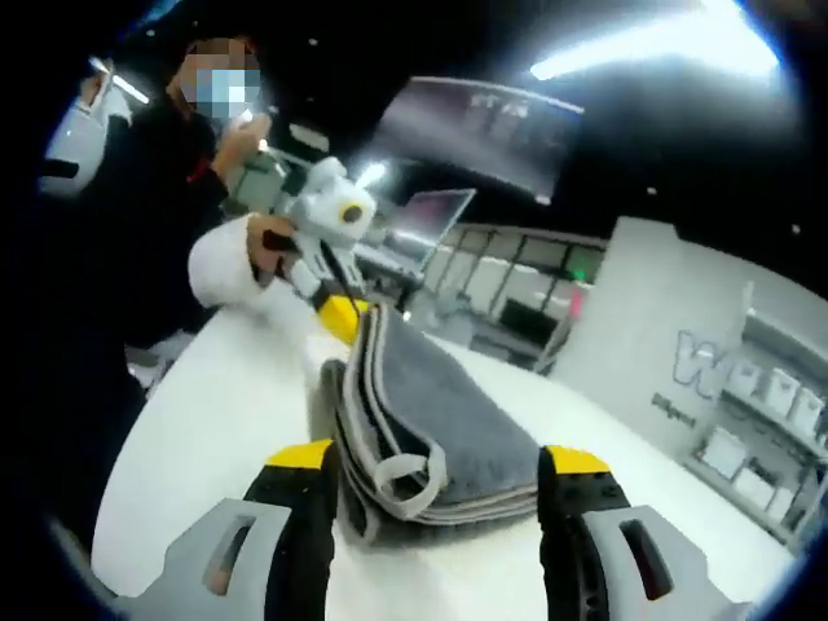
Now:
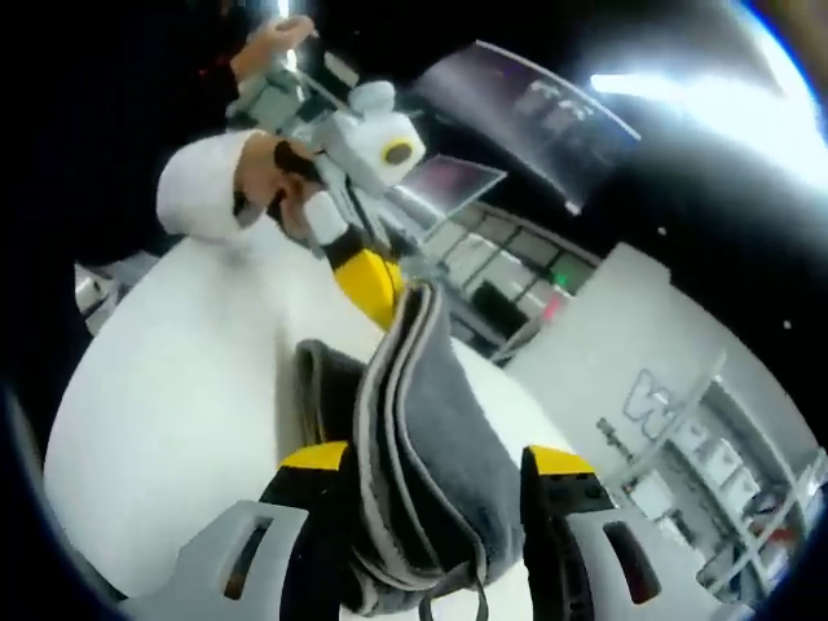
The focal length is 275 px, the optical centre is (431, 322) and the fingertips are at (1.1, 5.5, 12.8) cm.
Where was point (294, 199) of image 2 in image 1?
[288, 265]
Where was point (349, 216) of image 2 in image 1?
[321, 273]
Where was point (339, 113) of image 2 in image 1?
[303, 192]
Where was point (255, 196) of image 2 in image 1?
[264, 264]
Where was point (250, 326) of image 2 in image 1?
[279, 365]
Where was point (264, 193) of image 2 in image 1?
[270, 261]
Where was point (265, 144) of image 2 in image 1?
[261, 224]
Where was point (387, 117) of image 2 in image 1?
[334, 190]
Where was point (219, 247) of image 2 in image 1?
[246, 309]
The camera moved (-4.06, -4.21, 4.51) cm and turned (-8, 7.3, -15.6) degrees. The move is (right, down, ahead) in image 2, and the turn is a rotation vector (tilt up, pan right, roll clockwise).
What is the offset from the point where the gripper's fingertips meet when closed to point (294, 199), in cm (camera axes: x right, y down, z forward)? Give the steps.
Match in image 1: (288, 265)
Lens distortion: too large to triangulate
Depth by eye ≈ 17.9 cm
Right of the camera ≈ -10.6 cm
Down from the camera ≈ -9.5 cm
Offset = (right, down, depth) − fingertips = (-10.6, -9.5, 17.9) − (1.1, 5.5, 12.8) = (-11.7, -15.0, 5.1) cm
Between the fingers? no
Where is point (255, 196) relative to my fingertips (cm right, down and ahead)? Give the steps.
Match in image 1: (264, 264)
Lens distortion: too large to triangulate
Depth by eye ≈ 18.0 cm
Right of the camera ≈ -14.9 cm
Down from the camera ≈ -10.7 cm
Offset = (right, down, depth) − fingertips = (-14.9, -10.7, 18.0) − (1.1, 5.5, 12.8) = (-16.0, -16.2, 5.2) cm
Between the fingers? no
